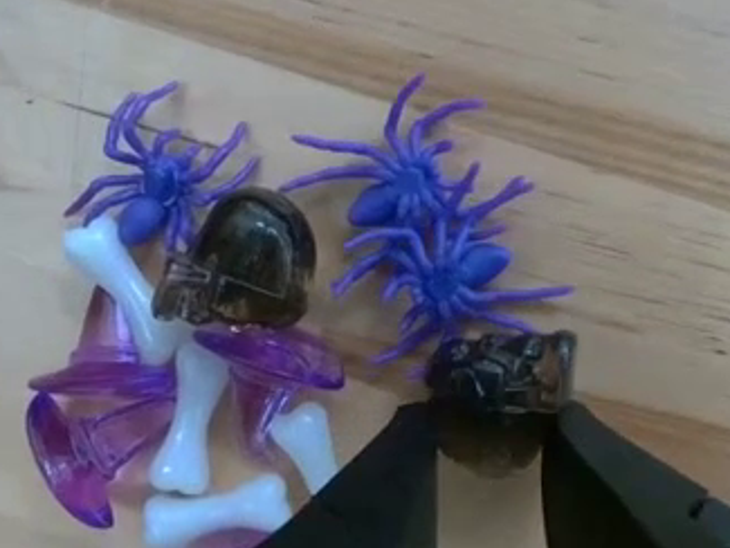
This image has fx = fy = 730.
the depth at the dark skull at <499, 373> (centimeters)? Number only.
10.5
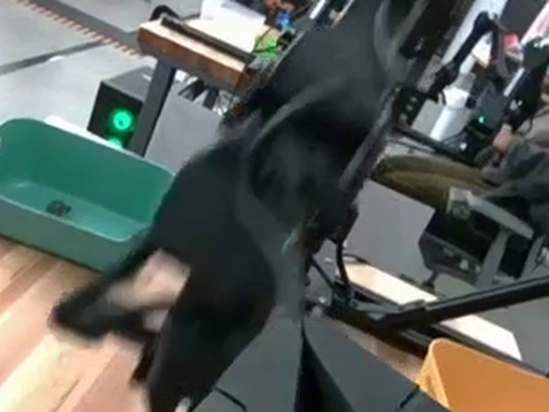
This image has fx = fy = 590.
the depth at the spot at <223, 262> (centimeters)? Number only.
26.0
